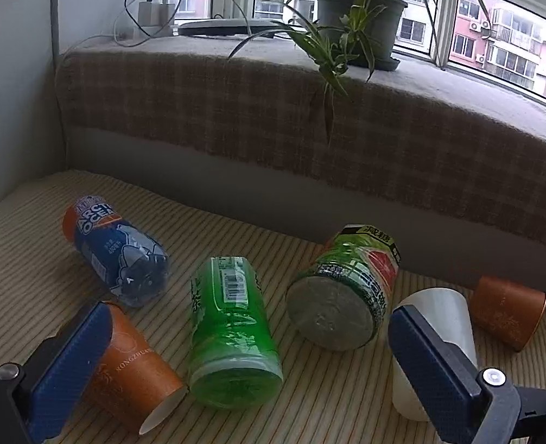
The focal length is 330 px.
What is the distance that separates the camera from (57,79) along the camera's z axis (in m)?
0.447

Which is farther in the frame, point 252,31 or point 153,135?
point 252,31

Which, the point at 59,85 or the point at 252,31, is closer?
the point at 59,85

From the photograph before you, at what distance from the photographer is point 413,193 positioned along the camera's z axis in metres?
0.380

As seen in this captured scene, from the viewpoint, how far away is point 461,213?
373 mm

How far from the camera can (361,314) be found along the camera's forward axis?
0.813 feet

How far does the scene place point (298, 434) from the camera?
21.8 centimetres

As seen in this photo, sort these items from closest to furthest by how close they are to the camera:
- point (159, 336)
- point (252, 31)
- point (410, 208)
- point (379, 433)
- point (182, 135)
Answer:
1. point (379, 433)
2. point (159, 336)
3. point (410, 208)
4. point (182, 135)
5. point (252, 31)

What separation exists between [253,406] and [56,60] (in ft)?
1.953

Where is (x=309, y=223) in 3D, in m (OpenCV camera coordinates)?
(0.049, 0.002, 0.449)

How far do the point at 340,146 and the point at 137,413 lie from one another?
1.107 ft

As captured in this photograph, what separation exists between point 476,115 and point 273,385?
0.337 m

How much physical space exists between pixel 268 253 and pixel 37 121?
1.513 feet

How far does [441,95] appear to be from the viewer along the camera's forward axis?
13.30 inches

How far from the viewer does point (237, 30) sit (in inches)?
23.28

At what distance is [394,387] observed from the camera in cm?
23.3

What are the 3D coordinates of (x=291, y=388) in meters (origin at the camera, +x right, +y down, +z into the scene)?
(0.017, 0.137, 0.251)

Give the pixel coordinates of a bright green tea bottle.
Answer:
(232, 333)
